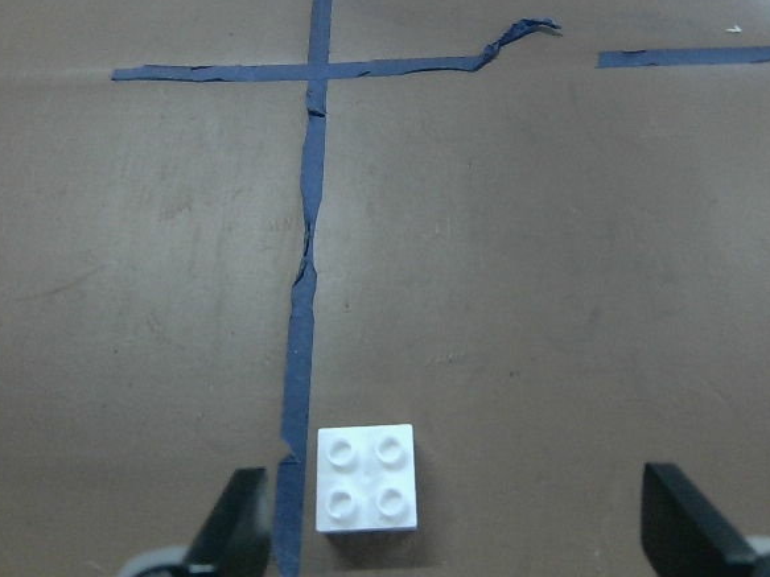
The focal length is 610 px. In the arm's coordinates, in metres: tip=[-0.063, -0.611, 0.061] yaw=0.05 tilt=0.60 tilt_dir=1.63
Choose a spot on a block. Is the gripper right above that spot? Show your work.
Block: at (365, 464)
Spot straight below the gripper: (445, 506)
Offset right in the picture ≈ -0.026 m
Offset up in the picture ≈ 0.011 m
Picture right, in the arm's axes = (cos(yaw), sin(yaw)) = (cos(0.05), sin(0.05)) = (0.999, 0.050)
Picture up, in the arm's axes = (-sin(yaw), cos(yaw)) = (-0.050, 0.999)
Move = offset right · picture right + offset up · picture up = -0.026 · (0.999, 0.050) + 0.011 · (-0.050, 0.999) = (-0.027, 0.010) m
Goal = tip + move = (-0.063, -0.611) + (-0.027, 0.010) = (-0.090, -0.601) m
Distance to move = √((-0.027)² + 0.010²) = 0.029 m
Lined up (within 0.02 m)? 0.029 ≥ 0.02, so no
